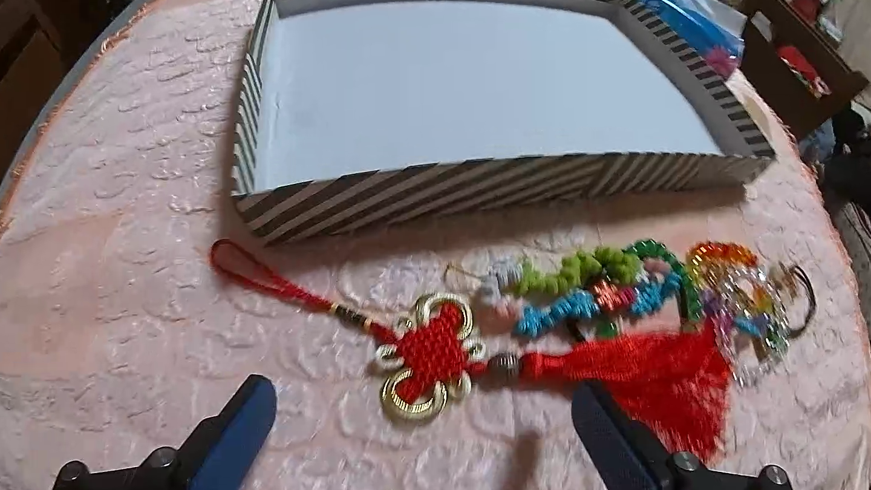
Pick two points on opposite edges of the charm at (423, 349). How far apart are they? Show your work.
Physical size ≈ 3.6 cm
Endpoints: (410, 313), (444, 405)
Size in the image = √((444 - 410)² + (405 - 313)²) = 98 px
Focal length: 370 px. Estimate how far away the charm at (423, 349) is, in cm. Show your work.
Distance = focal length · physical size / size in the image = 370 · 3.6 / 98 = 13.6 cm
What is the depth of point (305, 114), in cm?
17.6
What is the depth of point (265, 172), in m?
0.158
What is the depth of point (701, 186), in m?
0.178
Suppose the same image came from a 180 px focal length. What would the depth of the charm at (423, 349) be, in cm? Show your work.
Distance = focal length · physical size / size in the image = 180 · 3.6 / 98 = 6.6 cm
